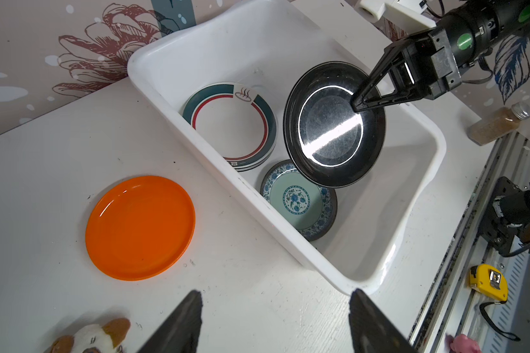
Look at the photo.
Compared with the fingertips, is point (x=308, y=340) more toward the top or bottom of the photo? Point (x=308, y=340) is nearer the bottom of the photo than the fingertips.
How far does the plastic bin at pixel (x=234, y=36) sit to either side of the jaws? I'd say 0.068 m left.
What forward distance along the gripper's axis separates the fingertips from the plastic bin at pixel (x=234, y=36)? Looks like 0.411 m.
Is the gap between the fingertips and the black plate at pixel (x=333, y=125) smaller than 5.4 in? No.
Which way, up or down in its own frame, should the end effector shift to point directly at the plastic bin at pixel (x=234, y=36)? It's up in the gripper's frame.
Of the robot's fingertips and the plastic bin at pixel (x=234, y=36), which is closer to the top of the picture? The plastic bin at pixel (x=234, y=36) is closer to the top edge than the robot's fingertips.
